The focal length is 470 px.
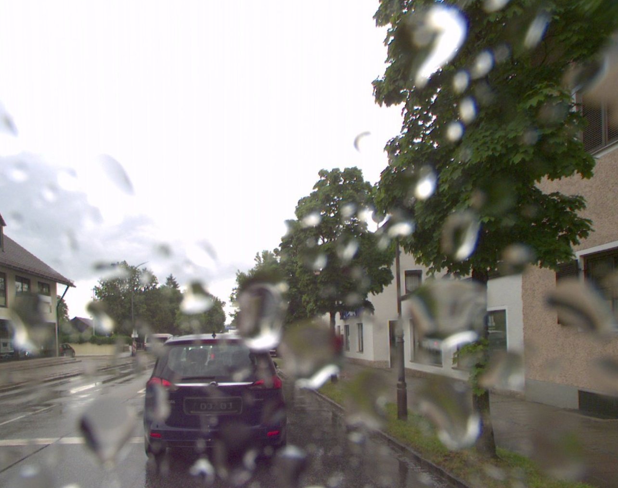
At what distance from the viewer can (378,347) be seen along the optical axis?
76.3 ft

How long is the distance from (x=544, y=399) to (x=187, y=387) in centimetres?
801

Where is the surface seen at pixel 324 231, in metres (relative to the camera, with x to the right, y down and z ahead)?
(0.30, -0.29, 13.04)

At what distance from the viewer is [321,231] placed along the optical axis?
13219mm

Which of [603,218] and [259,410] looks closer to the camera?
[259,410]

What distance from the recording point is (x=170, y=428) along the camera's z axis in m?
4.92

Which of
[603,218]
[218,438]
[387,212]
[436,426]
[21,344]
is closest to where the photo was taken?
[218,438]

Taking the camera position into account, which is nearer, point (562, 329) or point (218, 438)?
point (218, 438)

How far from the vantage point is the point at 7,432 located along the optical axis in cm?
696

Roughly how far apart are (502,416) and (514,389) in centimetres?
286

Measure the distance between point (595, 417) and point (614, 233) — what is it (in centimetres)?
295

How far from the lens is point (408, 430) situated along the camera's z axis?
6.84 meters

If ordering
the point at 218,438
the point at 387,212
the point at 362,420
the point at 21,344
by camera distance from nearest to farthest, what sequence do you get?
the point at 218,438, the point at 387,212, the point at 362,420, the point at 21,344

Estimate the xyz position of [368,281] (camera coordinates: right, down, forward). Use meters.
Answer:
(1.63, 1.13, 14.23)

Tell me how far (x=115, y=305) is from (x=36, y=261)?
57.9 feet

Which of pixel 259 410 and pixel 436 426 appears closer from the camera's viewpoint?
pixel 259 410

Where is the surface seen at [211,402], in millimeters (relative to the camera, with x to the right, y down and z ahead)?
(-1139, 1787, 5069)

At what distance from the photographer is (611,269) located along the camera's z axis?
35.6ft

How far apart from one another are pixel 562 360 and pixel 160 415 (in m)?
7.94

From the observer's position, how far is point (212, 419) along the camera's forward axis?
16.4ft

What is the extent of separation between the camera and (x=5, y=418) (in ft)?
28.2

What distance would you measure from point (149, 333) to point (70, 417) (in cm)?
5023

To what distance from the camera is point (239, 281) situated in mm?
57545
